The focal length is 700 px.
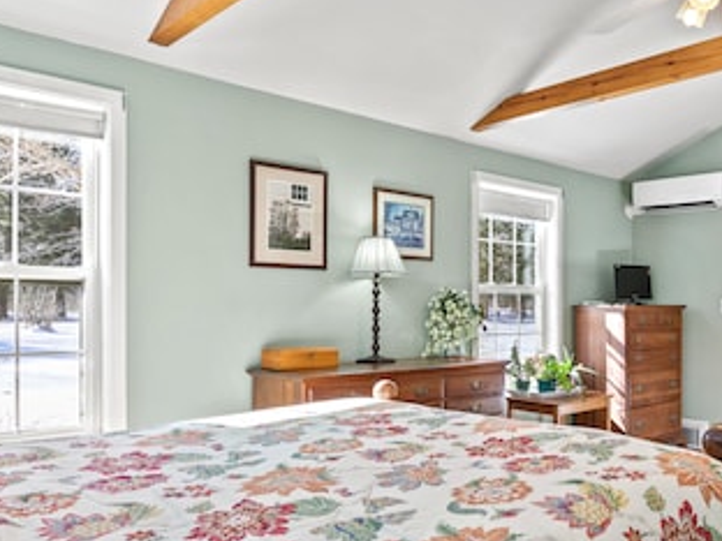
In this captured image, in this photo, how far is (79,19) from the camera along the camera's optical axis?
3.13m

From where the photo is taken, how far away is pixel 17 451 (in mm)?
1838

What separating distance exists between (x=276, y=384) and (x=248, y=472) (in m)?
1.85

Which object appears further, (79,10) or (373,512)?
(79,10)

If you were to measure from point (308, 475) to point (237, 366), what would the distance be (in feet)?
7.12

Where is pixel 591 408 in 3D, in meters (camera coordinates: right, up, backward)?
(1.44, -0.86, -4.15)

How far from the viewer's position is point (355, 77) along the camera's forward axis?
3833mm

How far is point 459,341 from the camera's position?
424 cm

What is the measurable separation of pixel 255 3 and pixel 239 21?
0.13 m

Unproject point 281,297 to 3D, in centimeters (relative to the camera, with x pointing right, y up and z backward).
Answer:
(-38, -15, -382)

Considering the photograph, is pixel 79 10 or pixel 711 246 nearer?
pixel 79 10

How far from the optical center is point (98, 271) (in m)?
3.31

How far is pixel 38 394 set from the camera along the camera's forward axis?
3192 mm

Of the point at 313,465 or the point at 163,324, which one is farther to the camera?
the point at 163,324

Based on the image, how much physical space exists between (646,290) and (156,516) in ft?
16.1

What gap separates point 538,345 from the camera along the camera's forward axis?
206 inches

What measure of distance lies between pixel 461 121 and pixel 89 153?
214 centimetres

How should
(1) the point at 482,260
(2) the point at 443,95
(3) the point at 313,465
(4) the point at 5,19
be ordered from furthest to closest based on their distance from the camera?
(1) the point at 482,260, (2) the point at 443,95, (4) the point at 5,19, (3) the point at 313,465

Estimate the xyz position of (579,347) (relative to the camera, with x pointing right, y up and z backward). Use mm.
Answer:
(1726, -607, -5261)

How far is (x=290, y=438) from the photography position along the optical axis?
1893mm

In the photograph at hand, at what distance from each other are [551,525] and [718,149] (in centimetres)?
503

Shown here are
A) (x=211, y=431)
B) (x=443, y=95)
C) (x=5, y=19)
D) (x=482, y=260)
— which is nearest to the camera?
(x=211, y=431)

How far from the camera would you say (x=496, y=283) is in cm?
500
